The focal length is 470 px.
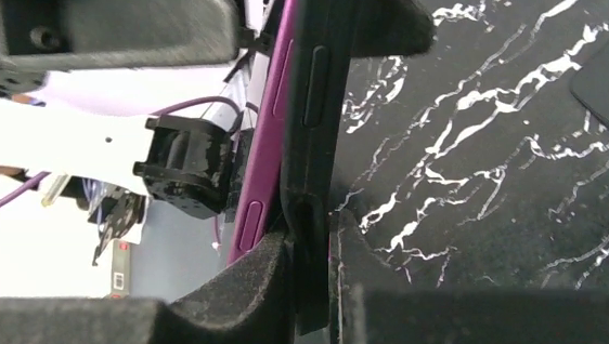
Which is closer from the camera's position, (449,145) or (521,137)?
(521,137)

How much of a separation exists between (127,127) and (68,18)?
0.32 metres

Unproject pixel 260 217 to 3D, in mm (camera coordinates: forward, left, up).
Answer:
(115, 10, -11)

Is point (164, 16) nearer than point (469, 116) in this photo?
Yes

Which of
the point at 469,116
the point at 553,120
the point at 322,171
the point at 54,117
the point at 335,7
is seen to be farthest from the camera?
the point at 54,117

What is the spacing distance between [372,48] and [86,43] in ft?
0.31

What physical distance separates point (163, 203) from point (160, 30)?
0.73 meters

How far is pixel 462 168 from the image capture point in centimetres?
34.3

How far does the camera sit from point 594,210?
0.26 meters

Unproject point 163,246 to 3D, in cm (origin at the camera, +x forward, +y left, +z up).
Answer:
(74.4, 21.6, -11.4)

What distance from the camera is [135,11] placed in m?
0.12

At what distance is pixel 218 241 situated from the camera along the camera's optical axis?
1.969 ft

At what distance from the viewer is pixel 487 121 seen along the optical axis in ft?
1.11

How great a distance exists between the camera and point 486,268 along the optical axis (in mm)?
300

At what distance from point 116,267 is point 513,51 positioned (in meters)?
0.71

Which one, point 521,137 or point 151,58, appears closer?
point 151,58

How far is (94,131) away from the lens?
1.447ft

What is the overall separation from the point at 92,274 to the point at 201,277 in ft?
1.25

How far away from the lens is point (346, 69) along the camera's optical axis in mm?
89

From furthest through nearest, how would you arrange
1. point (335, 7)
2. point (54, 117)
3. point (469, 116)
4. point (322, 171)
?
point (54, 117)
point (469, 116)
point (322, 171)
point (335, 7)

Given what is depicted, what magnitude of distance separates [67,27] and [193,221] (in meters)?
0.57

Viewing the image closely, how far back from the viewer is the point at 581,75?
28.8 centimetres

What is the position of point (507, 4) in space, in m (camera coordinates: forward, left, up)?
(0.361, -0.163, 0.134)
